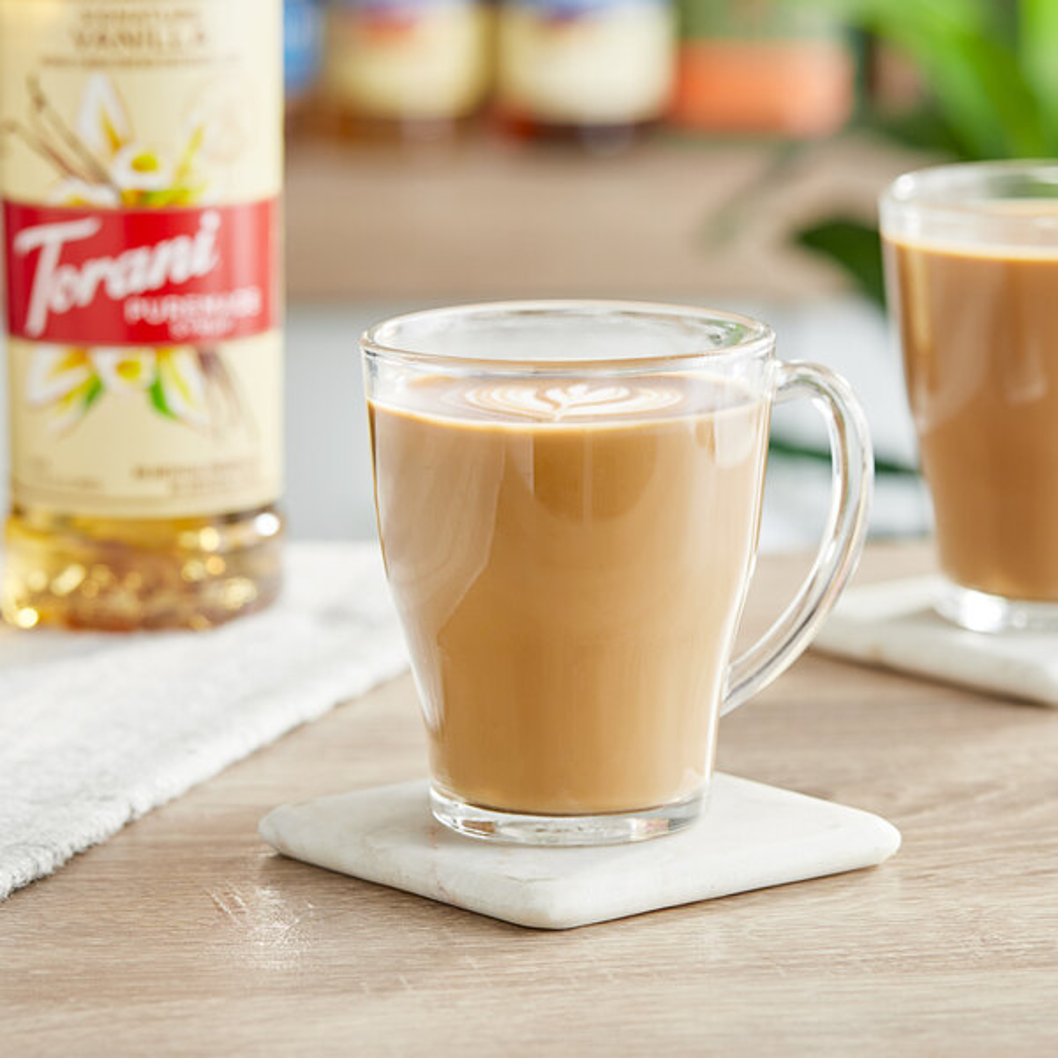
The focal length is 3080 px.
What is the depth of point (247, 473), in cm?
84.9
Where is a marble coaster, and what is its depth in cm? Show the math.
Position in the image: (584, 875)
Opposite edges: (277, 849), (896, 849)
Size in pixels = 896 - 277 = 619 px
Physical size ≈ 12.8 cm
Distance from the camera = focal length · physical size / size in pixels = 3080 · 12.8 / 619 = 63.7 cm
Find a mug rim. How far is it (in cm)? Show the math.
Position in the image: (713, 355)
Opposite edges: (360, 337), (773, 334)
Size in pixels = √((773 - 360)² + (337 - 334)²) = 413 px
Physical size ≈ 8.7 cm
Distance from the camera = focal length · physical size / size in pixels = 3080 · 8.7 / 413 = 64.9 cm
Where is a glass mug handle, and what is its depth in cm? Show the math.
Position in the image: (833, 542)
Opposite edges: (741, 704), (847, 383)
Size in pixels = √((847 - 741)² + (704 - 383)²) = 338 px
Physical size ≈ 7.4 cm
Distance from the camera = focal length · physical size / size in pixels = 3080 · 7.4 / 338 = 67.4 cm
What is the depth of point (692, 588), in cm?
64.3
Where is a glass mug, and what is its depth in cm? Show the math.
Position in the image: (589, 551)
Opposite edges: (568, 841), (605, 302)
Size in pixels = √((605 - 568)² + (841 - 302)²) = 540 px
Physical size ≈ 11.2 cm
Distance from the camera = focal length · physical size / size in pixels = 3080 · 11.2 / 540 = 63.9 cm
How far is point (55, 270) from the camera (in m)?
0.82
